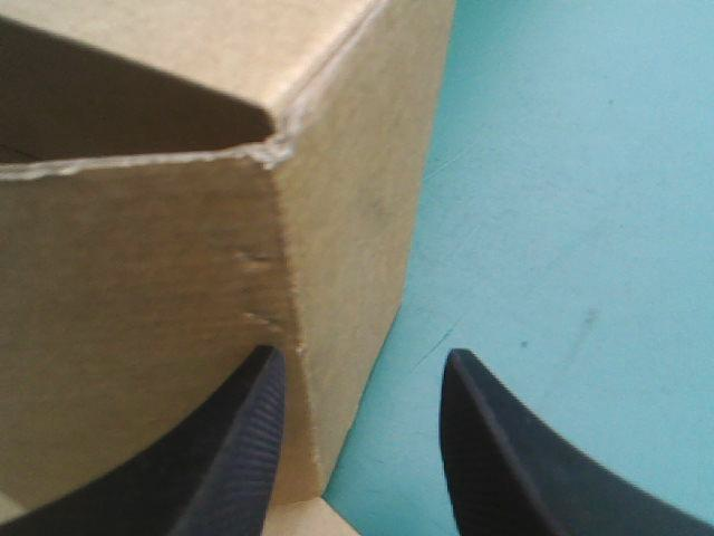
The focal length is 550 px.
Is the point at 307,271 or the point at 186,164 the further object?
the point at 307,271

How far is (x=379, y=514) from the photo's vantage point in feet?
0.756

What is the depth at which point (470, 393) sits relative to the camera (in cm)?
9.7

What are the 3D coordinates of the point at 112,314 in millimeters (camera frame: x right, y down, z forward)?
(-49, 14, 111)

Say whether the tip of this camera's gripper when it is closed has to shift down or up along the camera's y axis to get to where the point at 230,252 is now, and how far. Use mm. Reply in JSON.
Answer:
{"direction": "up", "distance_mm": 30}

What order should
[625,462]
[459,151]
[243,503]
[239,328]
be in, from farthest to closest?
1. [459,151]
2. [625,462]
3. [239,328]
4. [243,503]

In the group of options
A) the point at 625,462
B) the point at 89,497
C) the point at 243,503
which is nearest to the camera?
the point at 89,497

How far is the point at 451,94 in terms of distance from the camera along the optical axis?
344 mm

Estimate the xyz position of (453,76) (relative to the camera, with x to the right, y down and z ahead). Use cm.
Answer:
(6.2, -10.5, 35.1)

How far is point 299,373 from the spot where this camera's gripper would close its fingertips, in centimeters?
1.6

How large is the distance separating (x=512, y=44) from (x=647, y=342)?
204 millimetres

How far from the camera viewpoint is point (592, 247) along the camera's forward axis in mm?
299

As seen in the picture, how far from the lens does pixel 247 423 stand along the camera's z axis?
0.088m

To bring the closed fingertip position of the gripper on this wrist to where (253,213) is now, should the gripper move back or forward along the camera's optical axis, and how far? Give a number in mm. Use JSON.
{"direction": "back", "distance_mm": 31}

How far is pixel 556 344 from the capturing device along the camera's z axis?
0.901ft

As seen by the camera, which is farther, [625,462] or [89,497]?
[625,462]

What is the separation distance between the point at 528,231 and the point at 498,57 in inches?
4.96

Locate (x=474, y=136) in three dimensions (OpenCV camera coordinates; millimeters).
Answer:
(71, -63, 330)

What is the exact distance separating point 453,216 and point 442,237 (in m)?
0.015

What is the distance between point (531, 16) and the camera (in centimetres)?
37.5

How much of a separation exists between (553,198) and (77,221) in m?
0.272

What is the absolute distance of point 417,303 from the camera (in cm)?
28.4

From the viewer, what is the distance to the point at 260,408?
0.316ft

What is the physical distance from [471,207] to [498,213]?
1.5 cm

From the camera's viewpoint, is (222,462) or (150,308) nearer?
(222,462)

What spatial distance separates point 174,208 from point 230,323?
32mm

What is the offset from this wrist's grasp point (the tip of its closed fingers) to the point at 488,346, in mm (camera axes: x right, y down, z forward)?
(64, 20, 152)
